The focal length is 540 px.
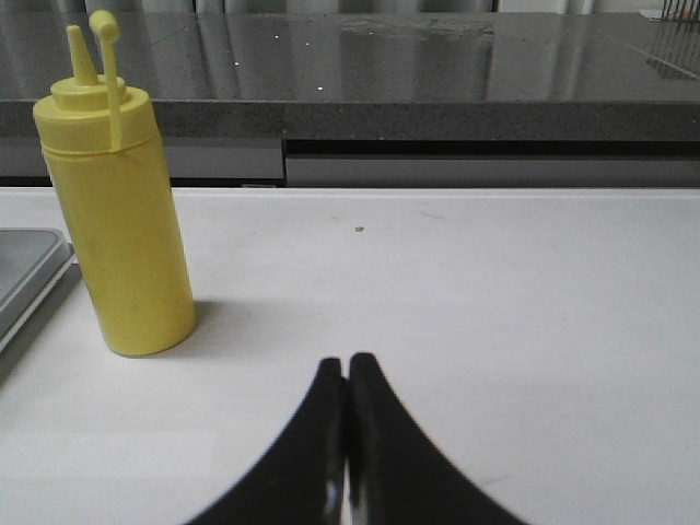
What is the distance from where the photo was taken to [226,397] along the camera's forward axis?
0.328 metres

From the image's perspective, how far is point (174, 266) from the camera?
0.346 metres

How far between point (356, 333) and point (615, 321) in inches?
7.31

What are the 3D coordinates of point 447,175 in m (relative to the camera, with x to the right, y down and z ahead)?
(0.110, -0.081, 0.587)

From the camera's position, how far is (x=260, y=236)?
499mm

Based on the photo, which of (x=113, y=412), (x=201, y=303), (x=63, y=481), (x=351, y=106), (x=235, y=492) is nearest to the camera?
(x=235, y=492)

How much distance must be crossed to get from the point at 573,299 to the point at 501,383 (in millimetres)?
115

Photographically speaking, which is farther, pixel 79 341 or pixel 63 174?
pixel 79 341

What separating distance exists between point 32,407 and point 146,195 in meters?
0.145

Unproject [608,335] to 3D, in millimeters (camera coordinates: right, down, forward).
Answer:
(181, 59, 375)

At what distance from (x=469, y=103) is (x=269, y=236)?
234mm

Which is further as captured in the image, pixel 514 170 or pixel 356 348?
pixel 514 170

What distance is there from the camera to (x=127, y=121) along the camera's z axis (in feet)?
0.949

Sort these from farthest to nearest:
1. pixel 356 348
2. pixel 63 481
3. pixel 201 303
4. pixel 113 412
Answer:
pixel 201 303
pixel 356 348
pixel 113 412
pixel 63 481

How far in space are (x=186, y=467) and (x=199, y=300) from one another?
0.494 feet

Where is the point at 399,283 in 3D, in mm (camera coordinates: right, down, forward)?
(42, 27, 431)

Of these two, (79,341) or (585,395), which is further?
(79,341)

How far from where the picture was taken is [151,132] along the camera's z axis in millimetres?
305

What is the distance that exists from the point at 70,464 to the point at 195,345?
0.339 ft

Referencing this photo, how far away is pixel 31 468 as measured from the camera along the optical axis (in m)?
0.287

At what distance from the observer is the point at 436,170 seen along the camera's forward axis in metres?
0.584

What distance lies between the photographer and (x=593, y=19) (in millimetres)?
964

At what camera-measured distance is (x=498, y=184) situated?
0.590 metres
